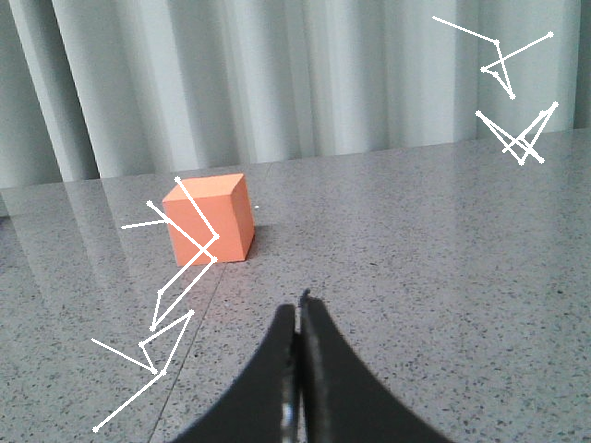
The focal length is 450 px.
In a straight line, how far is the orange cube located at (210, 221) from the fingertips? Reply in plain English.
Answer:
The distance separating the orange cube located at (210, 221) from the fingertips is 27.7cm.
